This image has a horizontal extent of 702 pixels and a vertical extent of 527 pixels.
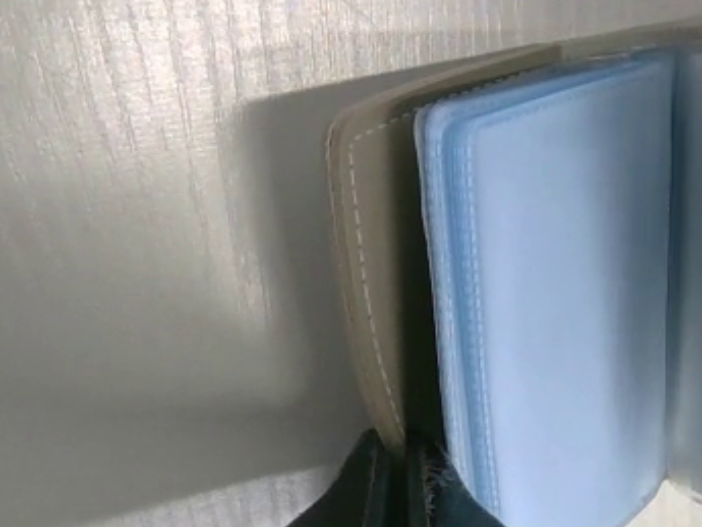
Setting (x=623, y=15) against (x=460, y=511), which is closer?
(x=460, y=511)

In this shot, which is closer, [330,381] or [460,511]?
[460,511]

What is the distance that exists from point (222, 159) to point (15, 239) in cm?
3.2

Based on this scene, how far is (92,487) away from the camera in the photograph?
132 millimetres

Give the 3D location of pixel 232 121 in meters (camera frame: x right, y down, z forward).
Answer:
(-0.018, -0.022, 0.128)

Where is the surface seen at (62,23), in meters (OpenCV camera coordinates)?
(-0.039, -0.032, 0.115)

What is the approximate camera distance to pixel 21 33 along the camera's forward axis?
113 mm

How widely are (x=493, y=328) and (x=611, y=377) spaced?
0.038 m

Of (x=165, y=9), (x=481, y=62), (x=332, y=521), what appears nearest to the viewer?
(x=332, y=521)

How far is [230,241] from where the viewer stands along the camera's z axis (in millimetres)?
133

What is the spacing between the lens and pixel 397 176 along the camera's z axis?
0.411 ft

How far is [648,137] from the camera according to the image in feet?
0.469

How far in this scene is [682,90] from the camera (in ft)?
0.472

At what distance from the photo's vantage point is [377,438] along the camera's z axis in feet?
0.443

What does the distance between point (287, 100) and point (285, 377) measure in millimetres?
47

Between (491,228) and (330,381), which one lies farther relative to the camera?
(330,381)

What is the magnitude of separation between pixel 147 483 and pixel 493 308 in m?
0.066

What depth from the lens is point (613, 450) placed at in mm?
157

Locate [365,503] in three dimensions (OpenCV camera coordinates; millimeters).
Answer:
(2, 32, 103)

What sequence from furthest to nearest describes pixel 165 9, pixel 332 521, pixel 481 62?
pixel 481 62 → pixel 165 9 → pixel 332 521

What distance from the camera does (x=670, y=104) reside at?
145 mm

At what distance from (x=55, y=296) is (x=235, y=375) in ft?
0.105

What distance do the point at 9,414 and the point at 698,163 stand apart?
0.124 m
